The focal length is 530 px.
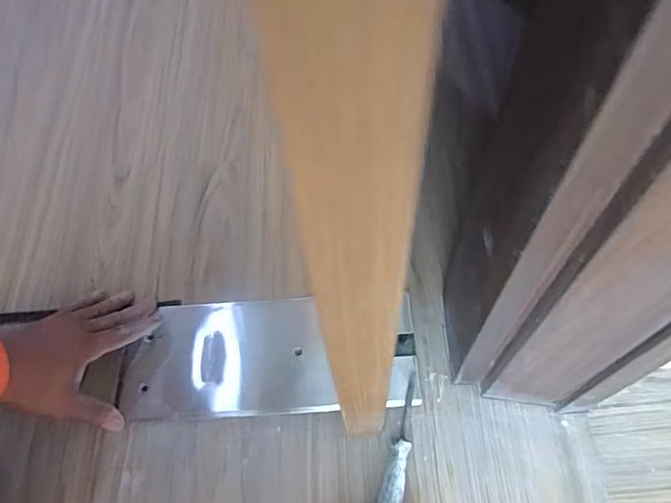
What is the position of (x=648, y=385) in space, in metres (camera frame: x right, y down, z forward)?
(0.316, 0.136, 0.537)

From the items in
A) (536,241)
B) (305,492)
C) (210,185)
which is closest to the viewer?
(536,241)

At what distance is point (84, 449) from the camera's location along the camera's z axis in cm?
55.0

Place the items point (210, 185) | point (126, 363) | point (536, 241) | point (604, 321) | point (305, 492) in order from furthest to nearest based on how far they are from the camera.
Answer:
point (210, 185) > point (126, 363) > point (305, 492) > point (604, 321) > point (536, 241)

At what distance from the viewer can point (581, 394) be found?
1.515 feet

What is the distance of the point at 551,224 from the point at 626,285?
6.4 cm

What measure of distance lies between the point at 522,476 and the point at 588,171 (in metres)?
0.374

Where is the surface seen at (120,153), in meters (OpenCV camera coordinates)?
(-0.290, -0.132, 0.716)

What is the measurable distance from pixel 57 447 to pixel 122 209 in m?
0.293

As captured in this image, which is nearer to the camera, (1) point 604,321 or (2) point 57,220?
(1) point 604,321

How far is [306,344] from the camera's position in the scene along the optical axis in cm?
58.0

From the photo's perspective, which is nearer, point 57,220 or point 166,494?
point 166,494

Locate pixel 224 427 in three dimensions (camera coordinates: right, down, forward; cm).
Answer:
(-11.5, 18.2, 54.9)

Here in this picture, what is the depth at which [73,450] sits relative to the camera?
1.805 feet

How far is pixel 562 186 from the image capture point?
24.4 cm

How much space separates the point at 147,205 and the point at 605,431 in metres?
0.589

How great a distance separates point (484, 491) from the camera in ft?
1.645

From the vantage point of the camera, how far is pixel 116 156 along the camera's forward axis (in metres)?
0.715

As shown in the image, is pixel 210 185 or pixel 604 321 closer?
pixel 604 321

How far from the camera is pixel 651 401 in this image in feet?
1.736

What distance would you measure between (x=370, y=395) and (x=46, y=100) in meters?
0.687

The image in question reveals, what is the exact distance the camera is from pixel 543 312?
34.7cm

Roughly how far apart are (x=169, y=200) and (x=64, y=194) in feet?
0.502
